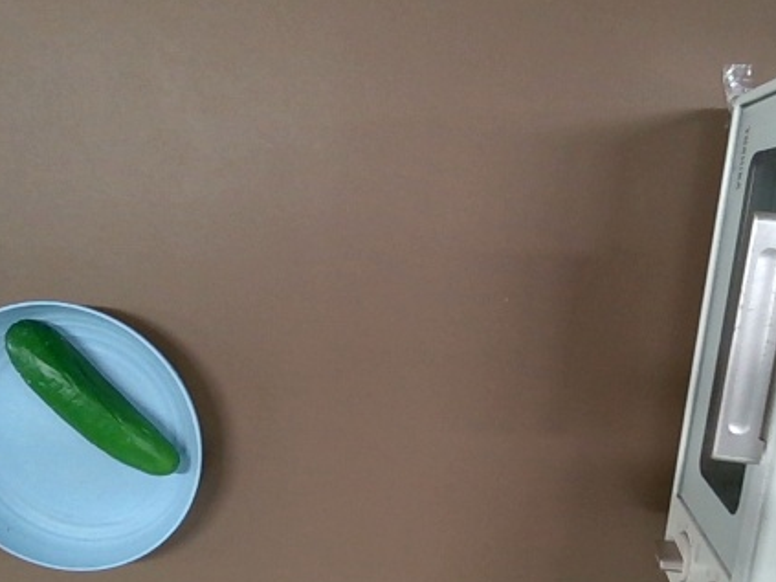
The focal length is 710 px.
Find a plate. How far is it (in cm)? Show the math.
Location: (50, 498)
Edge pixels: (62, 303), (62, 568)
Size in the image = 568 - 303 = 265 px
Real size ≈ 22.4 cm
Distance from the camera = focal length × real size / size in the image = 710 × 22.4 / 265 = 60.0 cm
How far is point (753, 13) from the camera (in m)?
0.51
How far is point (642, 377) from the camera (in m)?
0.57
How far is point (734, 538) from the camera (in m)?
0.43
